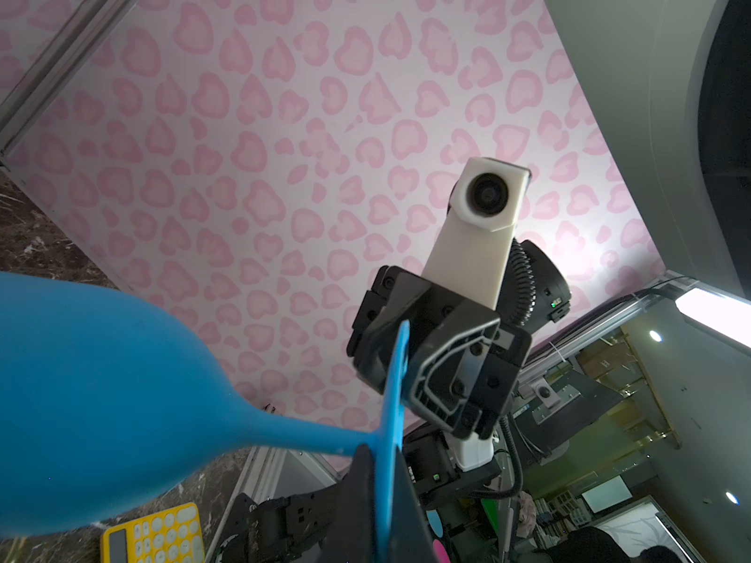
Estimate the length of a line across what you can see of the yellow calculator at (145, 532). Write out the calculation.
Physical span: about 13.3 cm
Edges: (104, 532), (201, 532)
Span in the image = 201 - 104 = 97 px
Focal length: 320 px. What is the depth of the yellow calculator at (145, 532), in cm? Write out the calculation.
Distance from the camera = focal length * physical span / span in the image = 320 * 13.3 / 97 = 43.9 cm
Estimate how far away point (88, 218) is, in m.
0.655
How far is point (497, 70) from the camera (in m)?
0.582
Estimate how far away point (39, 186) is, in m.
0.632
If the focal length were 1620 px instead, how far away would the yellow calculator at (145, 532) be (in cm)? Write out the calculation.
Distance from the camera = focal length * physical span / span in the image = 1620 * 13.3 / 97 = 222.1 cm
